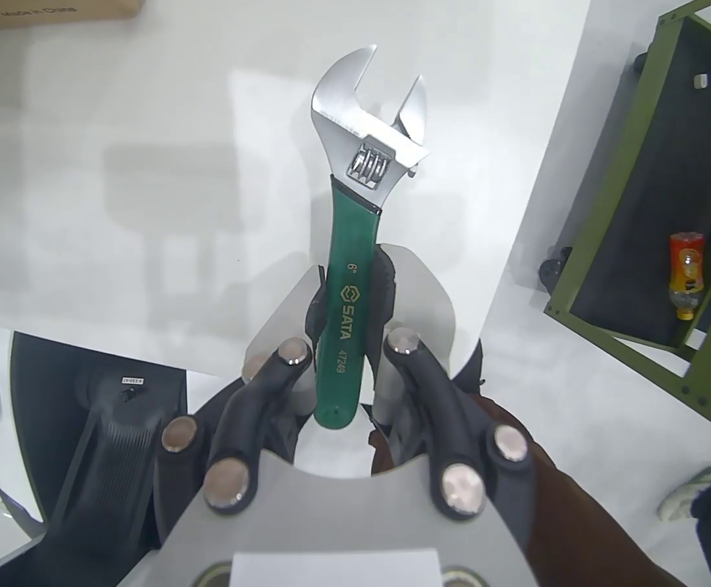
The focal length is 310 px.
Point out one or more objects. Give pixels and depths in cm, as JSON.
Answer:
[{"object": "wrench", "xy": [355, 220], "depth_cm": 11.3}]

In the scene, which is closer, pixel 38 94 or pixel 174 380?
pixel 38 94

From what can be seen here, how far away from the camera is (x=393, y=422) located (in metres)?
0.092

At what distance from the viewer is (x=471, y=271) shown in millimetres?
156

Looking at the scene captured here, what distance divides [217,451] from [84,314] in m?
0.149

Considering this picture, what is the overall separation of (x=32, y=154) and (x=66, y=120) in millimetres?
25

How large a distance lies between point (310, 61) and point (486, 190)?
9.6cm

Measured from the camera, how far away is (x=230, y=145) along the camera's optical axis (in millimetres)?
133

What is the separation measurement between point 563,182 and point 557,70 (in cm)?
74.6

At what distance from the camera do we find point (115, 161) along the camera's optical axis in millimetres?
133

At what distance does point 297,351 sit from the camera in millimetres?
85

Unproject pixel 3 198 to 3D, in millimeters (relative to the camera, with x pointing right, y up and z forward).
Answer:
(-174, 46, 136)

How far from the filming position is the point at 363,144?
10.3 centimetres

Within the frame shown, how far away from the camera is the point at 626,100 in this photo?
0.665 metres

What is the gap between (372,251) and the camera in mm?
118

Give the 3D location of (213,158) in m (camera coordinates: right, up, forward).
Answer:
(-0.065, 0.060, 0.134)

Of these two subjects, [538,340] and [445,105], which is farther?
[538,340]
